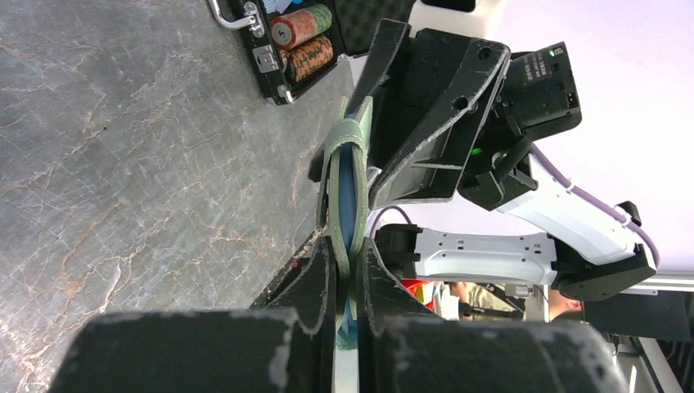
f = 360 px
Q1. How far does the camera sit from point x=96, y=206?
A1. ~25.7 cm.

Q2. How far does the camera sit from point x=490, y=149?
A2. ~32.6 cm.

Q3. How far does the camera sit from point x=276, y=53?
A3. ~40.8 cm.

Q4. How far does the camera sit from point x=30, y=141?
A4. ~22.1 cm.

Q5. How far does the camera sit from point x=530, y=164?
A5. ~36.5 cm.

